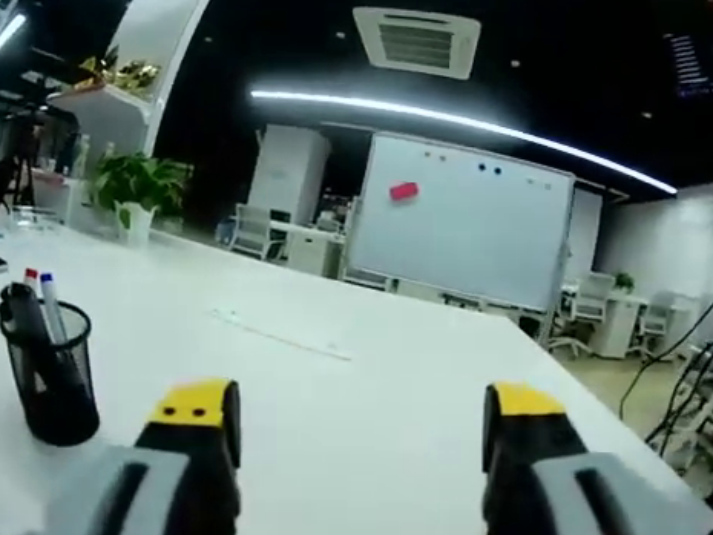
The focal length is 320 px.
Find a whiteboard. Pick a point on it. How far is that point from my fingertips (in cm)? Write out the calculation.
Where the fingertips would meet: at (392, 364), depth: about 12.8 cm
Whiteboard: at (462, 226), depth: about 126.4 cm
Forward = object depth - fingertip depth = 126.4 - 12.8 = 113.6 cm
Right of the fingertips: about 37.8 cm
Down from the fingertips: about -8.0 cm
Total distance = sqrt(forward^2 + right^2 + down^2) = sqrt(113.6^2 + 37.8^2 + (-8.0)^2) = 120.0 cm
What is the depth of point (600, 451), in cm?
25.2
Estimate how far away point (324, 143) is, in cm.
592.9
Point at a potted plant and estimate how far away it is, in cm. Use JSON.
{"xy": [140, 187], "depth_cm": 83.8}
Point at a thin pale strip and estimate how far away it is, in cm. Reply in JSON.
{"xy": [278, 333], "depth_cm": 52.8}
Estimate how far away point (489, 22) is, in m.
2.033
